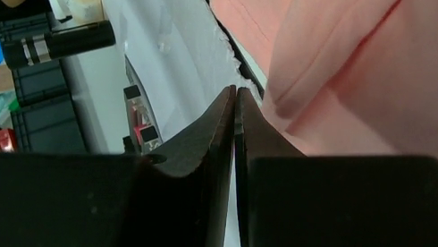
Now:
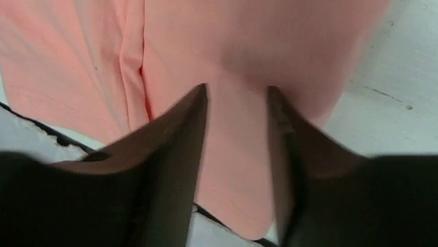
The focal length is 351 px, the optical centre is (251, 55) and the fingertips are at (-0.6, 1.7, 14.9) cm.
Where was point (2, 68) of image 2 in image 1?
out of view
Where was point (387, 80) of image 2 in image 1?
out of view
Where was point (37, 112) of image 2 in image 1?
[230, 20]
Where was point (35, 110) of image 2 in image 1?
[229, 18]
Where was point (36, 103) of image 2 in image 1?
[233, 11]
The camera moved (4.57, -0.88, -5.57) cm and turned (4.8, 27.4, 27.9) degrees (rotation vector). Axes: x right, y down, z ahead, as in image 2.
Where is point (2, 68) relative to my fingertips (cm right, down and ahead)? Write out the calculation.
Match in image 1: out of view, so can't triangulate
Depth ≈ 23.7 cm
Right of the camera ≈ -17.1 cm
Down from the camera ≈ 0.9 cm
Offset = (right, down, depth) − fingertips = (-17.1, 0.9, 23.7) − (-0.6, 1.7, 14.9) = (-16.5, -0.8, 8.8) cm
Would the fingertips close on that exact spot? no
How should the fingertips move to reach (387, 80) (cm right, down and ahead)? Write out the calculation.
Match in image 1: out of view, so can't triangulate
Depth ≈ 14.6 cm
Right of the camera = (x − centre x) × depth / focal length = (387 − 251) × 14.6 / 351 = 5.7 cm
Down from the camera = (y − centre y) × depth / focal length = (80 − 55) × 14.6 / 351 = 1.0 cm
Offset = (right, down, depth) − fingertips = (5.7, 1.0, 14.6) − (-0.6, 1.7, 14.9) = (6.3, -0.7, -0.3) cm
Would the fingertips close on that exact spot? no
